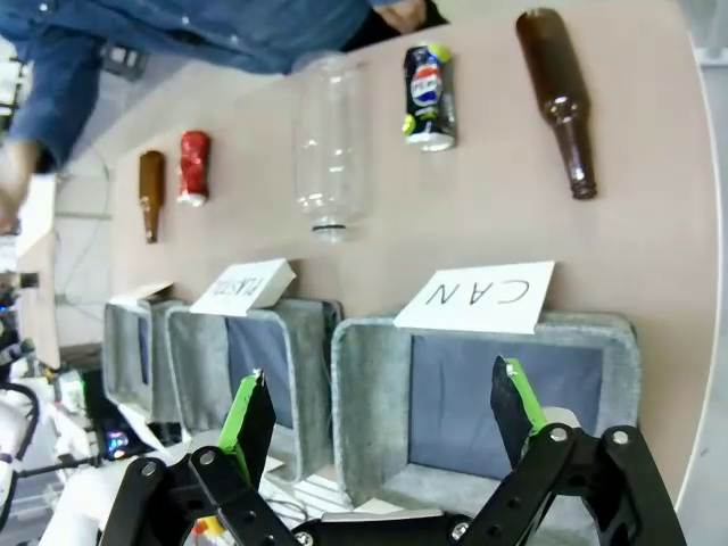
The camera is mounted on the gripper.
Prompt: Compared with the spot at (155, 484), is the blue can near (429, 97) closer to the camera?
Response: No

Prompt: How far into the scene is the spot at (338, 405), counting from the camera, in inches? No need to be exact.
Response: The z-distance from the camera to the spot at (338, 405) is 16in.

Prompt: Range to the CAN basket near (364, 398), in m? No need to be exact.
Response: The CAN basket near (364, 398) sits 0.45m from the camera.

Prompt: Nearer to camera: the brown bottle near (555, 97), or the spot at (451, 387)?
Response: Of the brown bottle near (555, 97) and the spot at (451, 387), the one in front from the camera's view is the brown bottle near (555, 97).

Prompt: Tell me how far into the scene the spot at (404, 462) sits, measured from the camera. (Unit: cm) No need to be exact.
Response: The distance from the camera to the spot at (404, 462) is 46cm.

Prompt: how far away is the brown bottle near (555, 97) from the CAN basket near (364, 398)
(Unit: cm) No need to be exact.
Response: The CAN basket near (364, 398) and the brown bottle near (555, 97) are 37cm apart.

